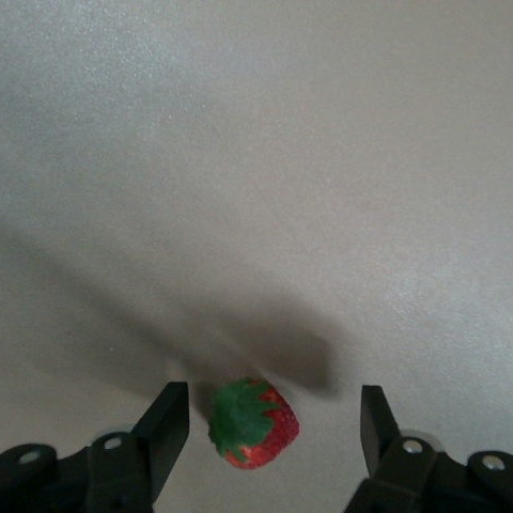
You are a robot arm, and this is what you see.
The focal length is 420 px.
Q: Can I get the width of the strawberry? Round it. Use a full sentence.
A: The strawberry measures 1 in across.
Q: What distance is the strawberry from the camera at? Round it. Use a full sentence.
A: The depth at the strawberry is 6 in.
